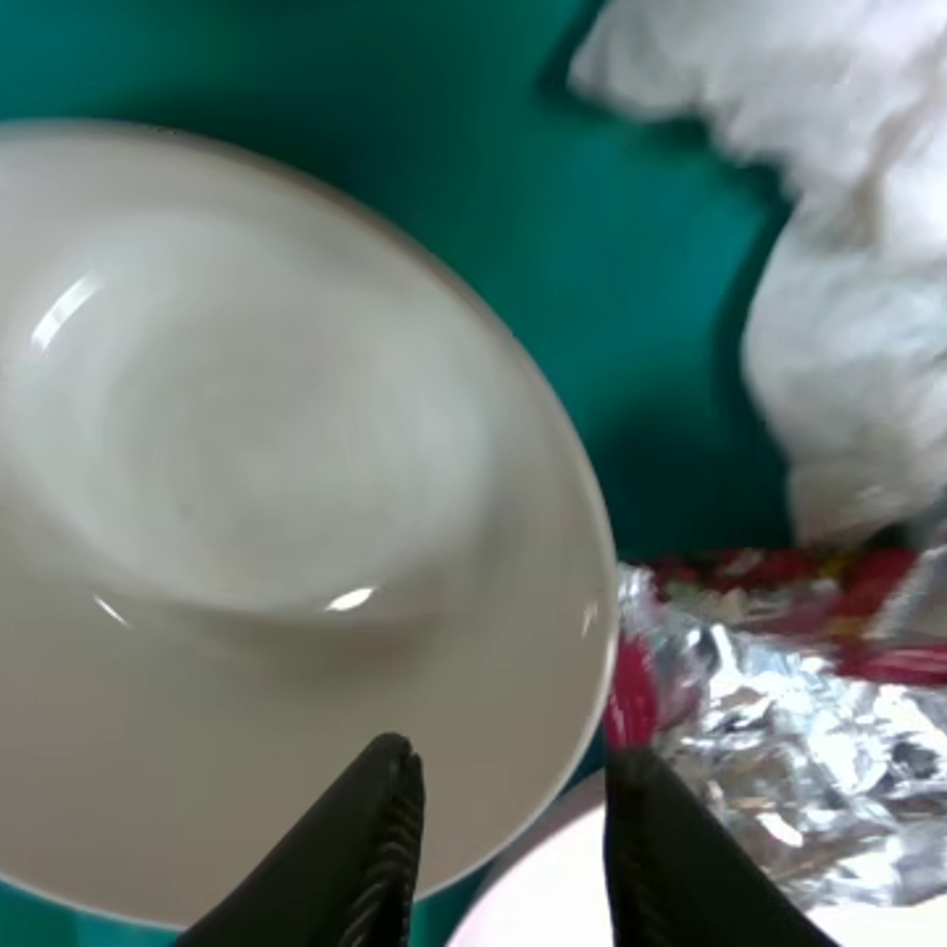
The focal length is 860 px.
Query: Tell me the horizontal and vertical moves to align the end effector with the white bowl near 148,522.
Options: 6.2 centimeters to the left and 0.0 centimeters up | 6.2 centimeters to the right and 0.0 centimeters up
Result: 6.2 centimeters to the left and 0.0 centimeters up
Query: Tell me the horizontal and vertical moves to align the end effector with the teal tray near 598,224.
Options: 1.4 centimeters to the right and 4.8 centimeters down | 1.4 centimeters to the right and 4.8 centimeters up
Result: 1.4 centimeters to the right and 4.8 centimeters up
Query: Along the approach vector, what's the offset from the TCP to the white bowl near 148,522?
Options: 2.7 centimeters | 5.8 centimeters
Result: 5.8 centimeters
